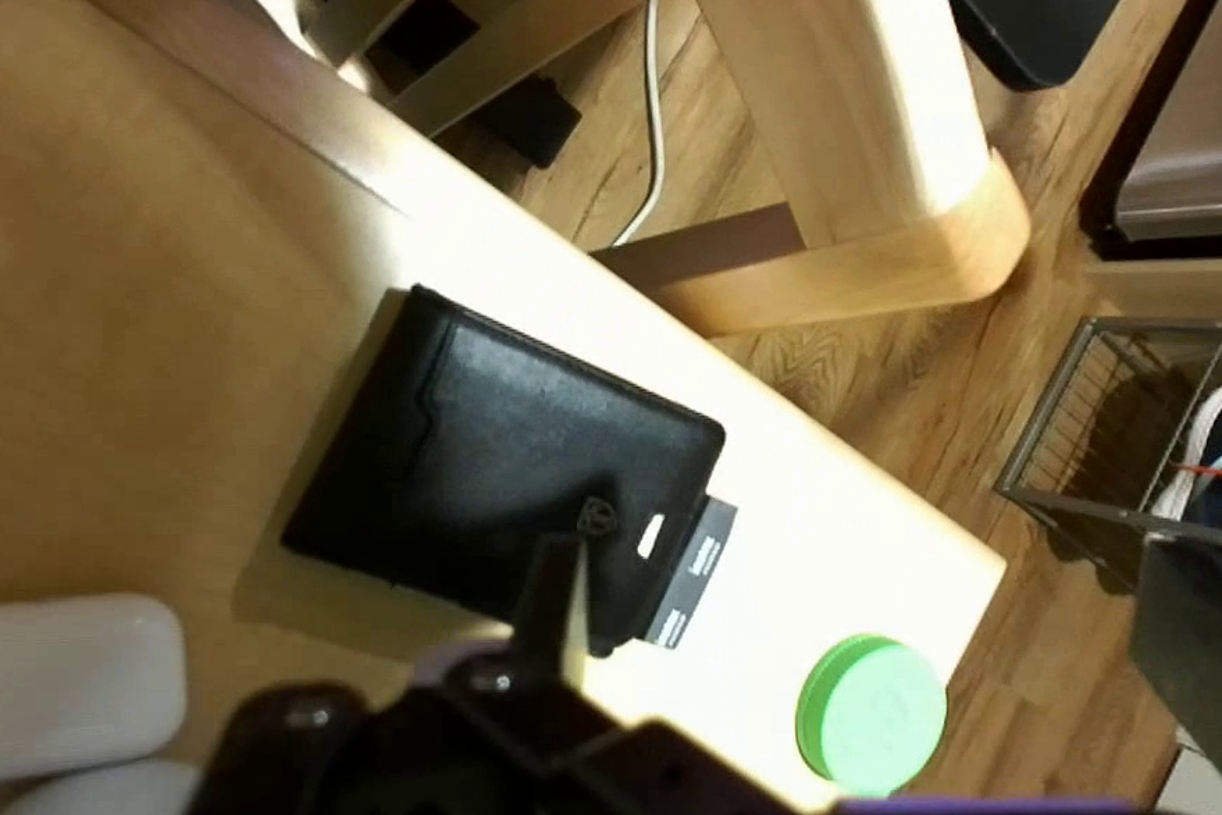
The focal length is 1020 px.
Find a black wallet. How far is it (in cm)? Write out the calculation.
Position in the image: (501, 447)
Endpoints: (457, 601), (569, 356)
Span in pixels = sqrt((569 - 457)^2 + (601 - 356)^2) = 269 px
Physical span ≈ 8.4 cm
Depth = focal length * physical span / span in pixels = 1020 * 8.4 / 269 = 31.9 cm
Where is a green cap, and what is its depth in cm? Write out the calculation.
Position in the image: (872, 708)
Endpoints: (837, 782), (905, 645)
Span in pixels = sqrt((905 - 837)^2 + (782 - 645)^2) = 153 px
Physical span ≈ 5.9 cm
Depth = focal length * physical span / span in pixels = 1020 * 5.9 / 153 = 39.3 cm
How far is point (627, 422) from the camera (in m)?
0.332
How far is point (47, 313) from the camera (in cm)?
26.1
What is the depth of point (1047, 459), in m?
1.621
